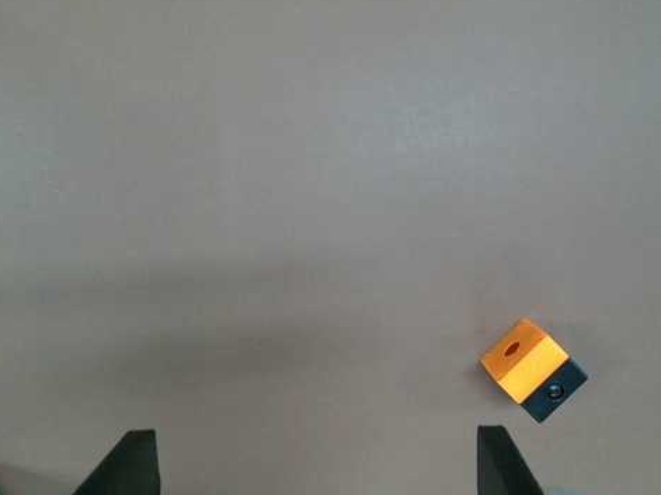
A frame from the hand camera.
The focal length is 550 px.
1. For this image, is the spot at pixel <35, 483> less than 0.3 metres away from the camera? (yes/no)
No
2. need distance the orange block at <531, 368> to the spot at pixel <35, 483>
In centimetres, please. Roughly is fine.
I'd say 58 centimetres.
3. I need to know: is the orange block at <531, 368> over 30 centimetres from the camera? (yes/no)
Yes
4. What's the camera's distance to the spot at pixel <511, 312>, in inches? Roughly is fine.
Depth: 24 inches.
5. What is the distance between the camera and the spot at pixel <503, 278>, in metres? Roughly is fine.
The camera is 0.61 metres from the spot at pixel <503, 278>.
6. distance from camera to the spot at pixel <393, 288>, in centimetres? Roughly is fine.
About 61 centimetres from the camera.
